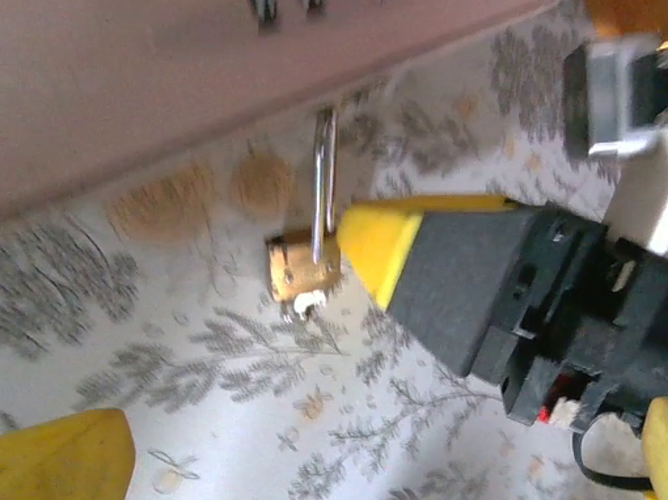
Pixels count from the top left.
Input: Find: distance between gripper tips and the small brass padlock. Write "None" for anything that's not in the picture.
Output: 0.119 m
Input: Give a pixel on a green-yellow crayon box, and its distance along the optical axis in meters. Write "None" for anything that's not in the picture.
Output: None
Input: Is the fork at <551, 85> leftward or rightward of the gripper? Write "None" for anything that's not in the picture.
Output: None
